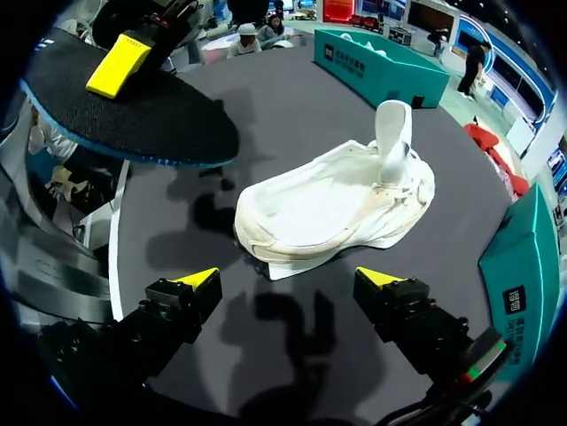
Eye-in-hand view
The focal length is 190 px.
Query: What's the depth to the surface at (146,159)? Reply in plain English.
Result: From where the picture was taken, the surface at (146,159) is about 6.2 cm away.
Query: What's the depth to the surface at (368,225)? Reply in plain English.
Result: From where the picture was taken, the surface at (368,225) is about 16.1 cm away.
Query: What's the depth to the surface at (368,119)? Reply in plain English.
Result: From where the picture was taken, the surface at (368,119) is about 36.0 cm away.
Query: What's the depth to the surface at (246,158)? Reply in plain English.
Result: From where the picture was taken, the surface at (246,158) is about 31.1 cm away.
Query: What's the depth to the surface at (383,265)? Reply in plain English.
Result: From where the picture was taken, the surface at (383,265) is about 21.7 cm away.
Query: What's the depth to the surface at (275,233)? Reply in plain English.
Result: From where the picture was taken, the surface at (275,233) is about 14.0 cm away.
